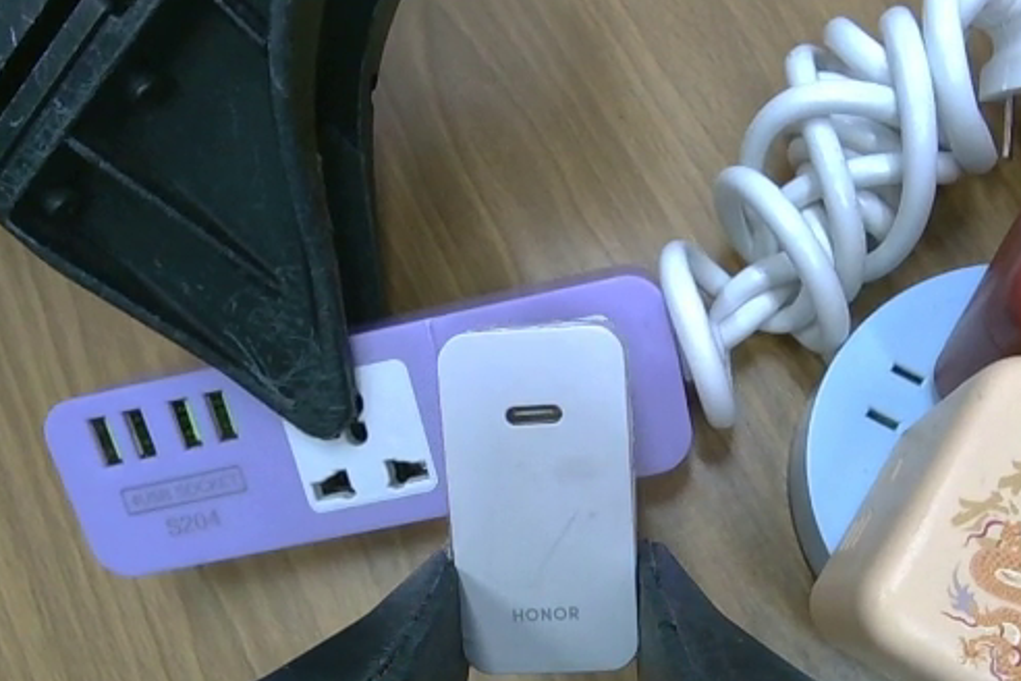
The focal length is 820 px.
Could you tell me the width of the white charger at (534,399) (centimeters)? It's about 3.0 cm across.
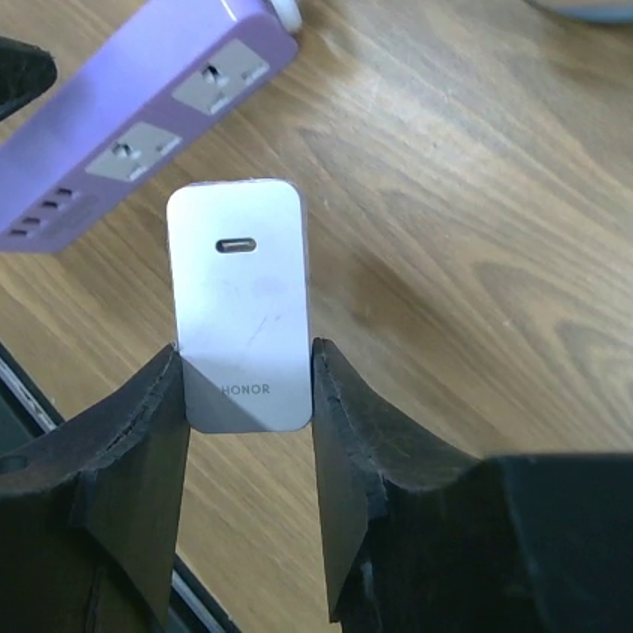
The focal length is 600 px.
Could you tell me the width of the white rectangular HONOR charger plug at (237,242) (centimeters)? It's about 2.9 cm across.
